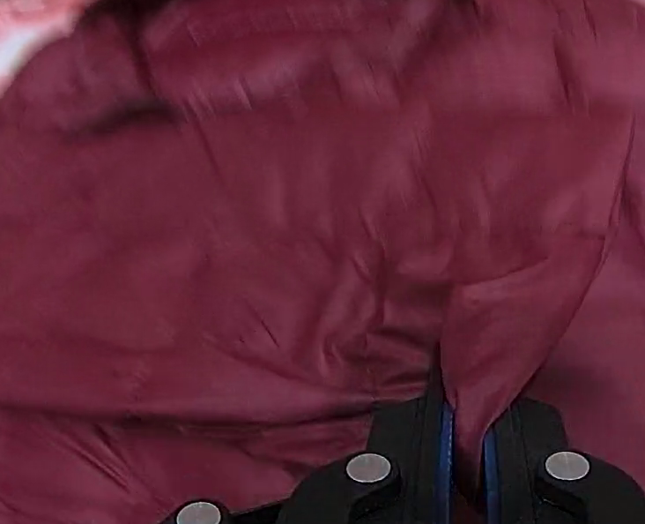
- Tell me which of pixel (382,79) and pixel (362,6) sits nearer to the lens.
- pixel (382,79)
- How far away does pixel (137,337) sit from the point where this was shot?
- 18.5 cm
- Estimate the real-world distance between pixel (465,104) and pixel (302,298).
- 8.9 cm
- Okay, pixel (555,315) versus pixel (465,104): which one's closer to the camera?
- pixel (555,315)
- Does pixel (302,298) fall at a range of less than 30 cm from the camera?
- yes
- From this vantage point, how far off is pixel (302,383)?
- 14.9 cm
